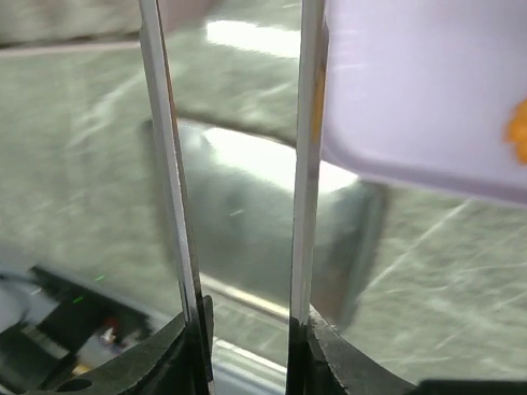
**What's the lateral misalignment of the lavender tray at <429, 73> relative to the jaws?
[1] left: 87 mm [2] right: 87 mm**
[2] right: 87 mm

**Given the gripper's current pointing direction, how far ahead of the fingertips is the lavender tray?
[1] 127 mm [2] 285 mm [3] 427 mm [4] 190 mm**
[1] 127 mm

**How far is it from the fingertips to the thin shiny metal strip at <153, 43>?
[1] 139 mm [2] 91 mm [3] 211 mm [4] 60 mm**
[2] 91 mm

